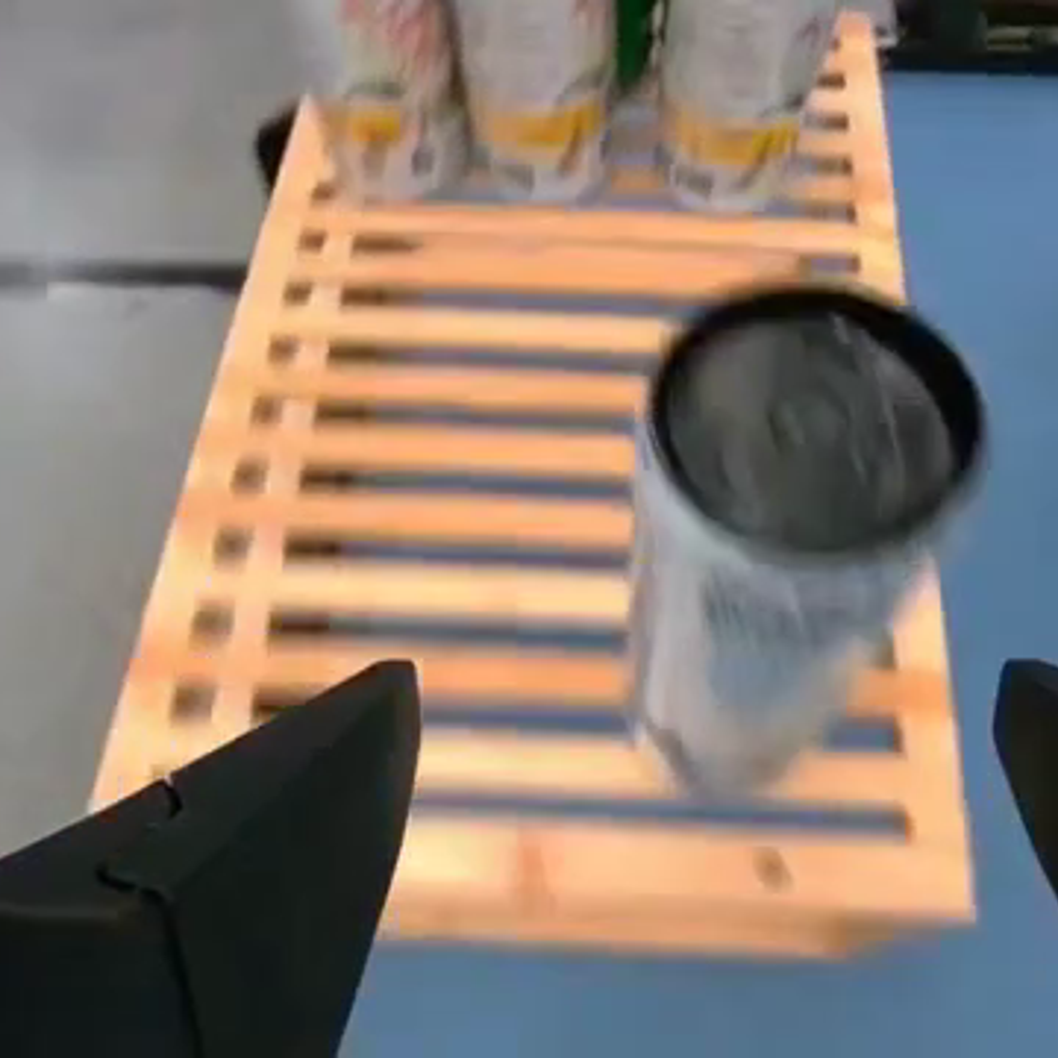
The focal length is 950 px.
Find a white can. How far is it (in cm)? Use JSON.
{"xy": [745, 45], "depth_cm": 30.2}
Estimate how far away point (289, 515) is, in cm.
32.7
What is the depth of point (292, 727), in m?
0.09
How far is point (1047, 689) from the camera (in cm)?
9.6
